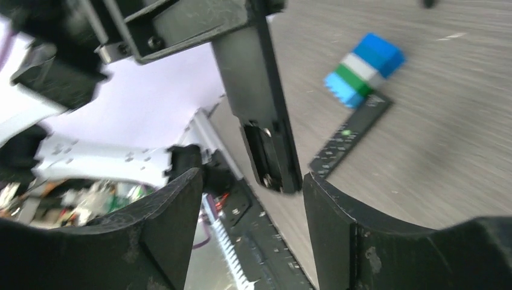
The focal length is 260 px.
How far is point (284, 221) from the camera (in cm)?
44.1
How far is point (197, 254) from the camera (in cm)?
58.2
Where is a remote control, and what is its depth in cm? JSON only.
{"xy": [351, 132], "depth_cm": 38.4}
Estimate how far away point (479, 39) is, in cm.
31.1
